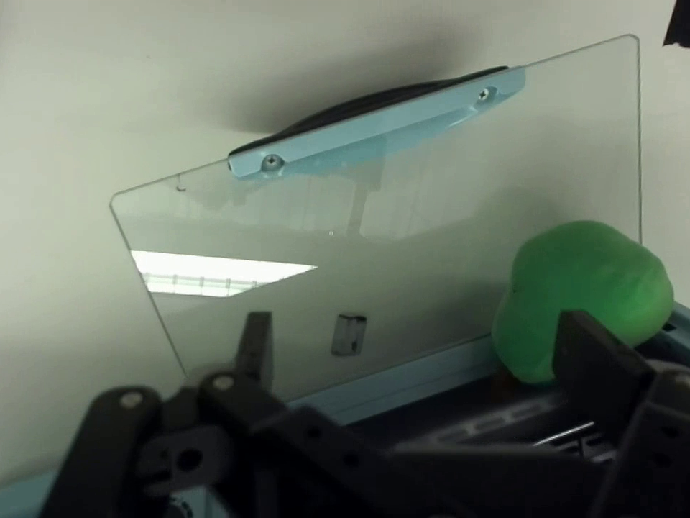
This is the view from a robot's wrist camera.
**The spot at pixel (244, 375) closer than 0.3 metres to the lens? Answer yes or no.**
yes

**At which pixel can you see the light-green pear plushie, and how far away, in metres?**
(586, 281), 0.234 metres

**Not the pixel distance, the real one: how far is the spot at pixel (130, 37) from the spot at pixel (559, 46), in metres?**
approximately 0.220 metres

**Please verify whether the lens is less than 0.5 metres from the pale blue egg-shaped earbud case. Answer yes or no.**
no pale blue egg-shaped earbud case in this image

